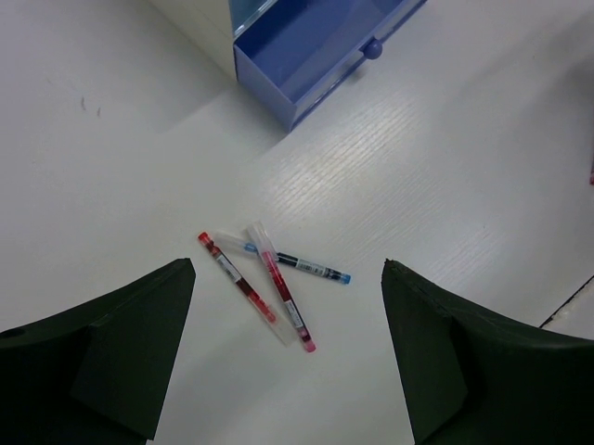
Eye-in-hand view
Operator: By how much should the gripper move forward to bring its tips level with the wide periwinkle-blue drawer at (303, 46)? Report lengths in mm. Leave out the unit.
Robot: 307
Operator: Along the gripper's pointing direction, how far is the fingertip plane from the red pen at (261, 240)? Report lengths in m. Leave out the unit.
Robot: 0.132
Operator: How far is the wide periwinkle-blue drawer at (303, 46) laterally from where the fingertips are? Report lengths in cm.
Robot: 1.3 to the right
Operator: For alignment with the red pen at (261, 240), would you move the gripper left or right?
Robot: left
